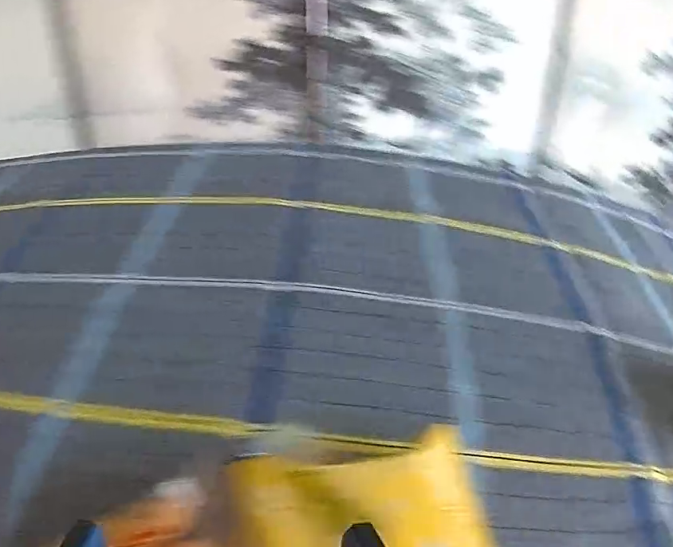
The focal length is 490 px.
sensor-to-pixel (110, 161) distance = 45.1 centimeters
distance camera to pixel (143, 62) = 84.7 centimeters
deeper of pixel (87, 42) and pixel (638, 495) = pixel (87, 42)
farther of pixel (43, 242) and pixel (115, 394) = pixel (43, 242)
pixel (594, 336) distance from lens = 30.1 centimeters
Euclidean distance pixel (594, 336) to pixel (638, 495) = 11.9 centimeters
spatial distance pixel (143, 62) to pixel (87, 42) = 12.4 centimeters
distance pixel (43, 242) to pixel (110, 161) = 15.3 centimeters
